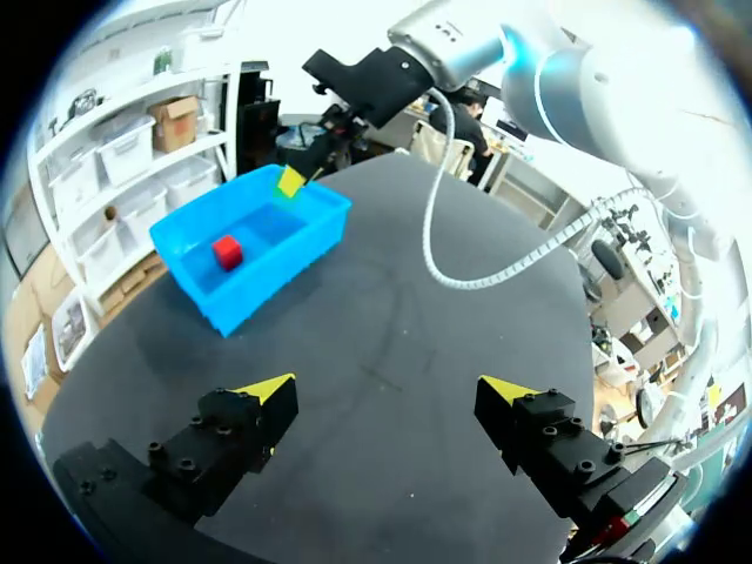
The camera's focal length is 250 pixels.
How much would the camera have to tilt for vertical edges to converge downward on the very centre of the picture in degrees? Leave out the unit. 43
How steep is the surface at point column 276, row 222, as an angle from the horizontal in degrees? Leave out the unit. 1
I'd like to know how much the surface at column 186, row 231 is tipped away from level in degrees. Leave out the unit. 86
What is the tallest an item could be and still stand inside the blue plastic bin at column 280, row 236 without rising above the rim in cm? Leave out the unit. 7
